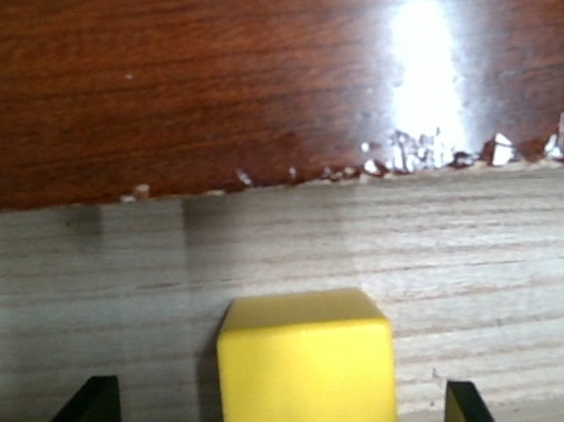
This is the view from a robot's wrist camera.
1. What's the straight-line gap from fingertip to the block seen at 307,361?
16 mm
